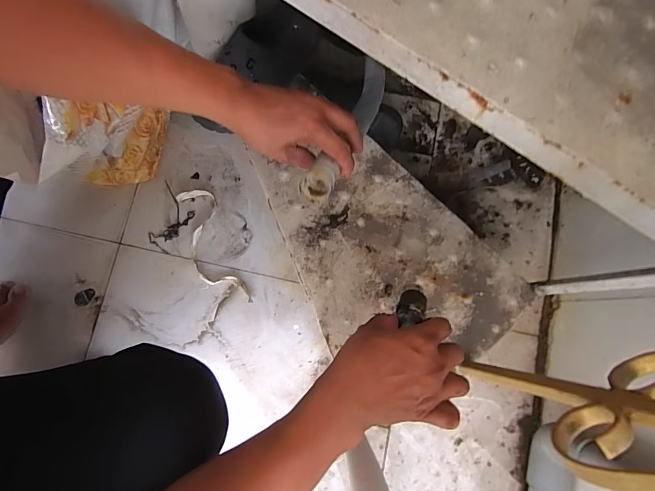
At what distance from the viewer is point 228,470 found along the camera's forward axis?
0.913 feet

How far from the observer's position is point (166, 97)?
317 mm

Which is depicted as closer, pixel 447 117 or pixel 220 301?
pixel 220 301

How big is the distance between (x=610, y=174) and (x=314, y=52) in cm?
41.2

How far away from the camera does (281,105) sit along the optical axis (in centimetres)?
36.3

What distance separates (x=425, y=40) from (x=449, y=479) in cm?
60.6

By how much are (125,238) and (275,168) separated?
291mm

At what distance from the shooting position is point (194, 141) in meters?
0.631

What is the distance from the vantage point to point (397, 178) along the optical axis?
0.543 metres

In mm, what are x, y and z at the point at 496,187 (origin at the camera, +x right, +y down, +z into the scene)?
(287, -101, 688)

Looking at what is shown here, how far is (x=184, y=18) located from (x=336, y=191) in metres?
0.298

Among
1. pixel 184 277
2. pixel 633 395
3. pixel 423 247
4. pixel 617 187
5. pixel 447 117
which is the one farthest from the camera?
pixel 447 117

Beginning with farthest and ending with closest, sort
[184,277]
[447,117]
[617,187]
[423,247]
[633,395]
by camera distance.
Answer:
1. [447,117]
2. [184,277]
3. [423,247]
4. [617,187]
5. [633,395]

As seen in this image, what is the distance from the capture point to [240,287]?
0.602 metres

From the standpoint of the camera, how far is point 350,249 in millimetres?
517

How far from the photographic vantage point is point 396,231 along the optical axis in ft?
1.745

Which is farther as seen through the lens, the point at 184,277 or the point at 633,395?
the point at 184,277

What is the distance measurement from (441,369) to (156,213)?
0.498 meters

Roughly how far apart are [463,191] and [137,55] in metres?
0.550

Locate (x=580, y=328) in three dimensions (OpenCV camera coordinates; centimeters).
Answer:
(37.1, 12.4, 60.6)

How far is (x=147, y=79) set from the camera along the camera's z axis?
29.9 centimetres

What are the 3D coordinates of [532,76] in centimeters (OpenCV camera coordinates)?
(17.4, -14.6, 34.7)

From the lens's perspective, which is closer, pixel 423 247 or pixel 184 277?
pixel 423 247
